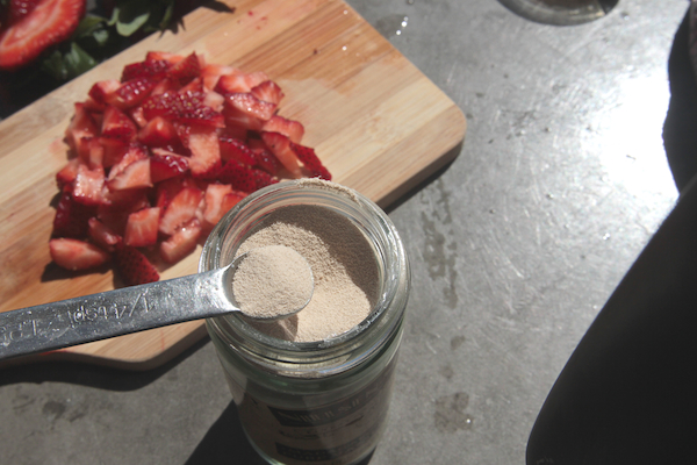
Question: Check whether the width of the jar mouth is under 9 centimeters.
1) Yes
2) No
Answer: 1

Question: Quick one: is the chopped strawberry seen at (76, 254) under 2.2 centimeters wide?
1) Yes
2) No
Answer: 1

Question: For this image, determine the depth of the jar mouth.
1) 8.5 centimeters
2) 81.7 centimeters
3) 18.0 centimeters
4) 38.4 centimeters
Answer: 3

